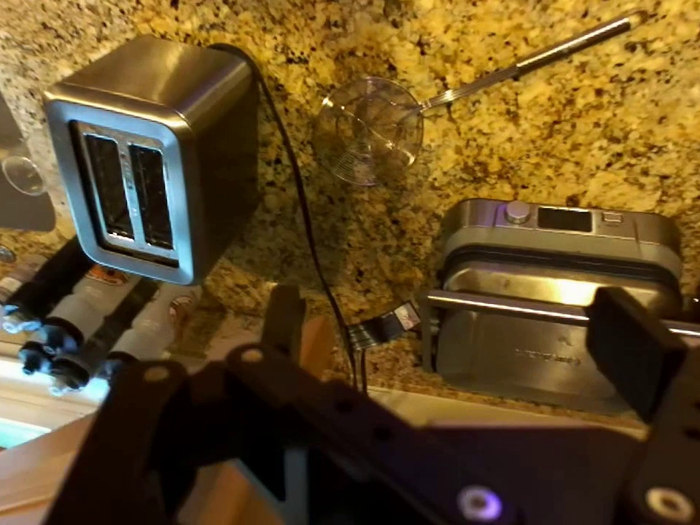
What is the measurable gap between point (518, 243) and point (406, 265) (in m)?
0.218

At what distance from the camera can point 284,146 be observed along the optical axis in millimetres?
791

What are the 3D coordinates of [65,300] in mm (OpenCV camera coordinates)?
(-468, 63, 877)

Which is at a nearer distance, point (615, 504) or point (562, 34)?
point (615, 504)

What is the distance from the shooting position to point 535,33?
0.611 meters

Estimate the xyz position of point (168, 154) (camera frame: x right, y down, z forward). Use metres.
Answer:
(-0.202, -0.120, 0.596)

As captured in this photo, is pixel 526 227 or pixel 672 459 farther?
pixel 526 227

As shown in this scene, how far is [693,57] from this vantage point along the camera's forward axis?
1.934 feet

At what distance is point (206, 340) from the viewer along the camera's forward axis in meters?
1.013

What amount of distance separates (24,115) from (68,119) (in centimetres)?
35.4

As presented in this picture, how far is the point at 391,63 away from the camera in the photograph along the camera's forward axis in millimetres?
674

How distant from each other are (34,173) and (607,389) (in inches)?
39.89

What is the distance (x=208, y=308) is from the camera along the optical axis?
3.480 feet

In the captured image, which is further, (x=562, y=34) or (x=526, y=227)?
(x=526, y=227)

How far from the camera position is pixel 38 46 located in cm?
77.8

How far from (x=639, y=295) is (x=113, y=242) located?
665mm

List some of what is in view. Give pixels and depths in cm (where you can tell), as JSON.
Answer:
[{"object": "wire strainer", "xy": [370, 131]}, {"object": "toaster", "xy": [125, 168], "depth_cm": 63.1}, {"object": "steel grill press", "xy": [534, 350], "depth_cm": 69.9}]

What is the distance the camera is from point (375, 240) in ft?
2.809
